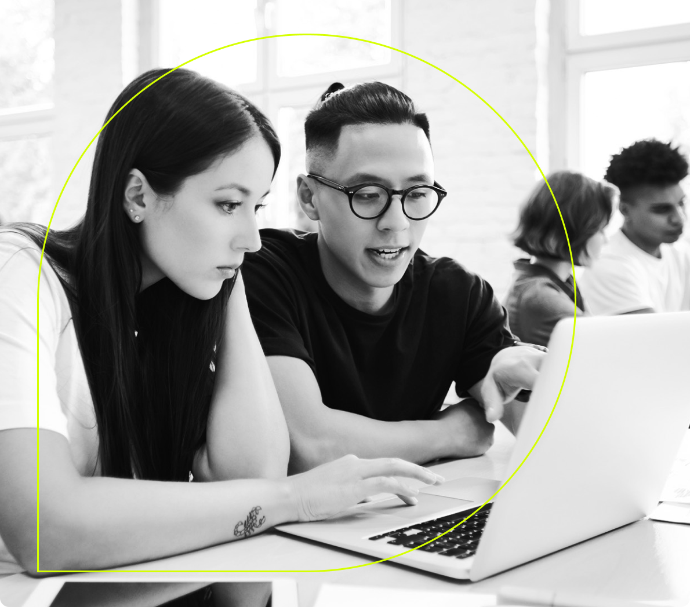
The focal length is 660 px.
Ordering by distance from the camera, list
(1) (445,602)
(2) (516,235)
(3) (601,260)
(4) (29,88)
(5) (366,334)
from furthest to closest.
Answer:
(4) (29,88) > (3) (601,260) > (5) (366,334) > (2) (516,235) > (1) (445,602)

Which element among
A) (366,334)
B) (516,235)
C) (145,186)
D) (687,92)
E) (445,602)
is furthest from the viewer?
(687,92)

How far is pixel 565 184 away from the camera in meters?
0.51

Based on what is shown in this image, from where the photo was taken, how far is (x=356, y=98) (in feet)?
1.66

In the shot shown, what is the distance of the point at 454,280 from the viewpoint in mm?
639

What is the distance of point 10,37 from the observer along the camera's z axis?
1.92m

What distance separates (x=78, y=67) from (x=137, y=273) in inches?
83.8

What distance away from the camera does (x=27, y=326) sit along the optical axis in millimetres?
315

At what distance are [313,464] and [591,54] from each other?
3.87 feet

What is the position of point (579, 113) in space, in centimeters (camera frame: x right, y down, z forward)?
(27, -22, 76)

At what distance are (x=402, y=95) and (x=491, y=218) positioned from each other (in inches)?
4.6

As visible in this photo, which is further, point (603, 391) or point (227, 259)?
point (227, 259)

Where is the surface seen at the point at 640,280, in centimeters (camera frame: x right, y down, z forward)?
(57, -4, 128)

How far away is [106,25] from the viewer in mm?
2166

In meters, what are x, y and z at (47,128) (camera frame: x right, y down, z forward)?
(-0.97, -0.57, 2.15)

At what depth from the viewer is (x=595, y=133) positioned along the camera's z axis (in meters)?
0.58

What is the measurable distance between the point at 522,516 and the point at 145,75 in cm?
30

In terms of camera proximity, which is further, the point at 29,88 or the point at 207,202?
the point at 29,88

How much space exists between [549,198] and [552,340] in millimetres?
246

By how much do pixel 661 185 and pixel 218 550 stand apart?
1281 millimetres

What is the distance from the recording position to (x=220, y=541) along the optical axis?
338 millimetres

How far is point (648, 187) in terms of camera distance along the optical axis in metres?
1.33
